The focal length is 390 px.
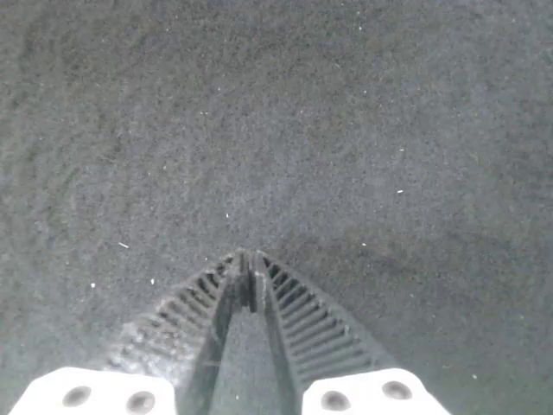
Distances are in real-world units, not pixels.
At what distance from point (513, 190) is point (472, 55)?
51 millimetres

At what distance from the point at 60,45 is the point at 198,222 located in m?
0.093

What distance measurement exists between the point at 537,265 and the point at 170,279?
0.427ft

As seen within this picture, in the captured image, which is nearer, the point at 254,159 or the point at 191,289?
the point at 191,289

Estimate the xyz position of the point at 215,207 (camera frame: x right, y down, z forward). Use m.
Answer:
(-0.021, 0.002, 0.148)

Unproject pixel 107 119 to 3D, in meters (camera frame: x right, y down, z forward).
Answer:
(-0.065, -0.032, 0.155)

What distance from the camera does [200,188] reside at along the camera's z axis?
149 mm

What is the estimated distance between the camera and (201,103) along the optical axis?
0.152 metres

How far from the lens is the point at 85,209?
0.152m

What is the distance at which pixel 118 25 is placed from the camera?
158 mm

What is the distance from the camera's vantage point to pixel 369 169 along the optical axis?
144 millimetres

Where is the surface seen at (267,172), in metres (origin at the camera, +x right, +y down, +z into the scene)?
(-0.002, -0.011, 0.147)

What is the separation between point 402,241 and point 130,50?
128mm

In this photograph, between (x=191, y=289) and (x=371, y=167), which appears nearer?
(x=191, y=289)

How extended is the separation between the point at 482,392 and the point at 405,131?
0.095m

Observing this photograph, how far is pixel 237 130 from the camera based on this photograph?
5.90 inches

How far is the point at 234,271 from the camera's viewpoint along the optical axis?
0.383 ft

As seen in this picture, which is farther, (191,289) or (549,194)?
(549,194)

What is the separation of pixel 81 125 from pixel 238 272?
0.300 feet

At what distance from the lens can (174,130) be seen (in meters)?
0.152

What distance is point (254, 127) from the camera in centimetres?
15.0
